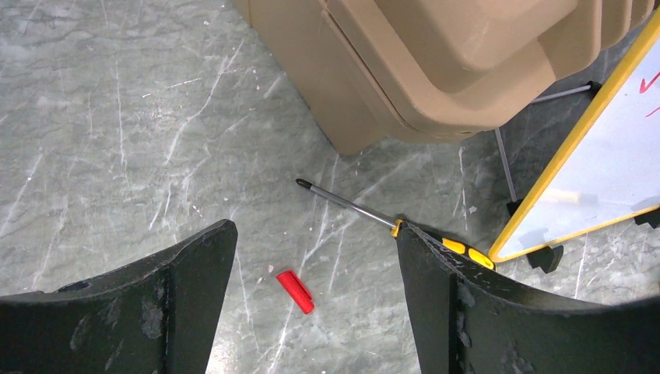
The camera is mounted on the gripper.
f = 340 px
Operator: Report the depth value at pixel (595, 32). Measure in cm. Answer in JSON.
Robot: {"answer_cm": 12.3}
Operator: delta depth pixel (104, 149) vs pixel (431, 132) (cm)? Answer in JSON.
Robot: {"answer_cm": 13.7}
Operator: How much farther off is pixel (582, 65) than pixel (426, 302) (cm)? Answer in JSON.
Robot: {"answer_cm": 2.8}
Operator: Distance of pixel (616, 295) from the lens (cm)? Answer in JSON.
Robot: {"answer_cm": 36.0}
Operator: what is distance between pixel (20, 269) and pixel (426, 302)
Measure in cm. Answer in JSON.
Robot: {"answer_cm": 30.9}
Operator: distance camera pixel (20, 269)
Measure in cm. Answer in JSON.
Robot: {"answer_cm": 25.6}
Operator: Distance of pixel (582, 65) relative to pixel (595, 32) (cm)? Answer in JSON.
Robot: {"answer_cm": 1.4}
